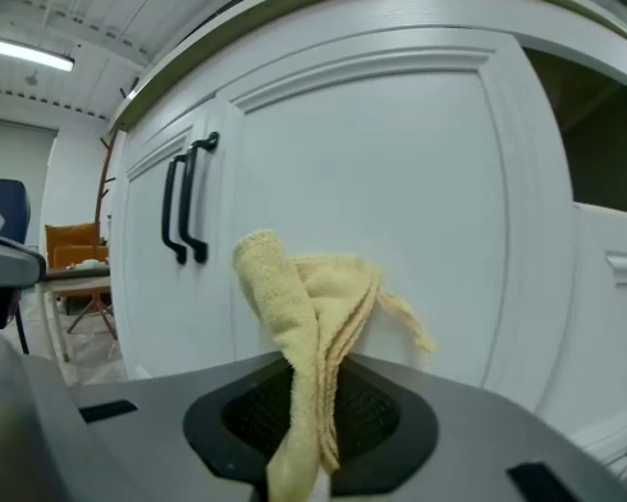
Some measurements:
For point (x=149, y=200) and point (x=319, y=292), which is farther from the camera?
Point (x=149, y=200)
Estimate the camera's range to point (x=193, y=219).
Approximately 0.171m
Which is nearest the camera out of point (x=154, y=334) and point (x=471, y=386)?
Point (x=471, y=386)
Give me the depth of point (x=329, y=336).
Approximately 0.091m
